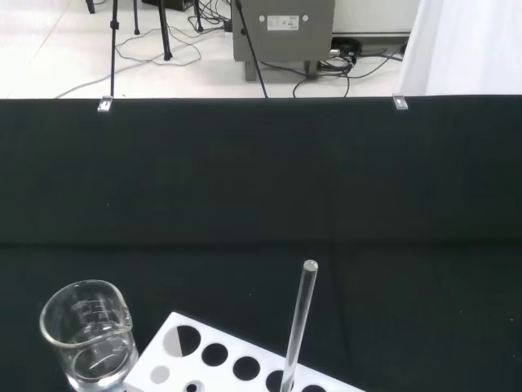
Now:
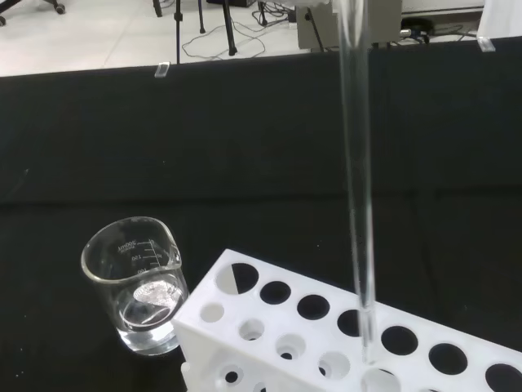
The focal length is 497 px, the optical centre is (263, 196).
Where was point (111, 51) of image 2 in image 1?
[39, 46]
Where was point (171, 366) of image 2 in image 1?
out of view
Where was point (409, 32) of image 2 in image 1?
[338, 52]
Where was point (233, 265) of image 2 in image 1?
[178, 328]
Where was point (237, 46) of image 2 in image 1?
[172, 51]
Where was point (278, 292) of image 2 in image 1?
[217, 353]
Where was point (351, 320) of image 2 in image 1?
[277, 380]
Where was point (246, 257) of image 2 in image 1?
[190, 320]
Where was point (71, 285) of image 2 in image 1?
[19, 332]
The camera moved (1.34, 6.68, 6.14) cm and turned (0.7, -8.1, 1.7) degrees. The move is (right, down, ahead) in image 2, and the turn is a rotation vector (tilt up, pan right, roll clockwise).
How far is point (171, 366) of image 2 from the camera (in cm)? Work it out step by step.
In image 1: out of view, so can't triangulate
Depth by eye ≈ 40.7 cm
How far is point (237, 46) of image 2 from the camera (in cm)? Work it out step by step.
In image 1: (172, 51)
Lens distortion: small
Without the rotation = (172, 51) rotated by (-0.7, 8.1, -1.7) degrees = (239, 62)
Shift in y = 62 - 46 = 16 px
Pixels from centre = 62 - 196 = -134 px
Depth = (focal length * move down - pixels from centre * move ahead) / shift = (497 * 6.68 - (-134) * 6.14) / 16 = (3319.96 - (-822.76)) / 16 = 4142.72 / 16 = 258.9 cm
